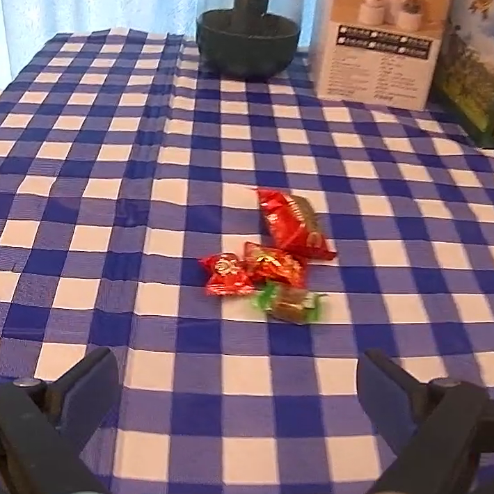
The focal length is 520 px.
Point to the white box. (Use "none" if it's out of view.)
(382, 23)

Where in the image can you see the green candy? (Use "none" if it's out of view.)
(287, 304)

